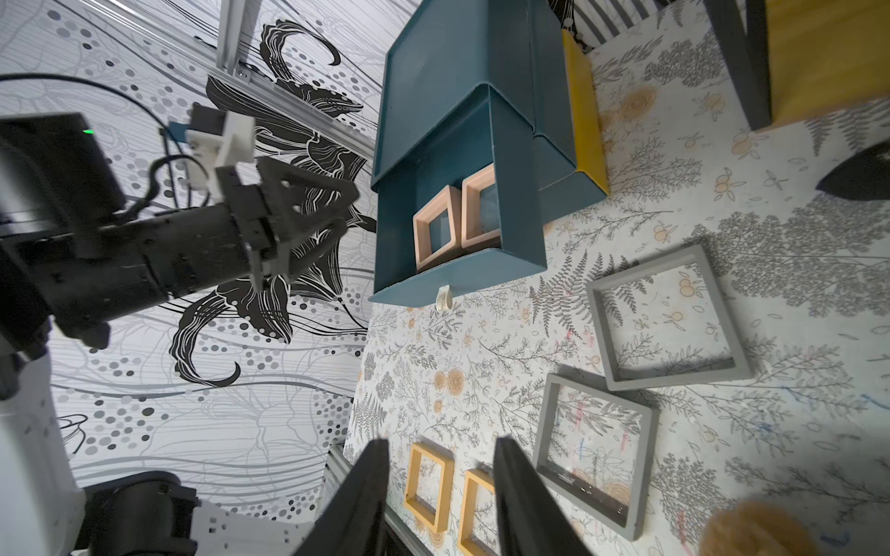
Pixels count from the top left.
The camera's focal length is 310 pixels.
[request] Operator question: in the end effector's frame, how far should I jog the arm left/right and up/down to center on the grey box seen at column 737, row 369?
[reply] Right by 23.1 cm; down by 8.1 cm
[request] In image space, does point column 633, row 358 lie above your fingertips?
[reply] Yes
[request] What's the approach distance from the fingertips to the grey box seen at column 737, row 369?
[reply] 12.7 cm
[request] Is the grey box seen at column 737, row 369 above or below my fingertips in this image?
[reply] Above
